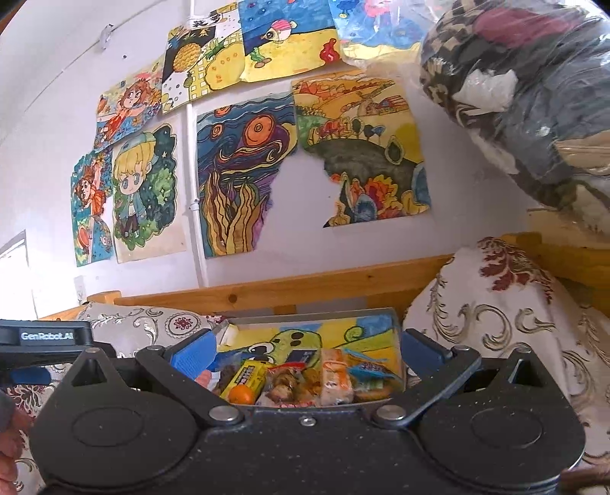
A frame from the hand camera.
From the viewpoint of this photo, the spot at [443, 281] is 422 millimeters away.
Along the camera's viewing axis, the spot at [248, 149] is 621 millimeters out.
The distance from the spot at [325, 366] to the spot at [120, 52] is 1198 millimeters.
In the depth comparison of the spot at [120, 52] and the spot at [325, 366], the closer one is the spot at [325, 366].
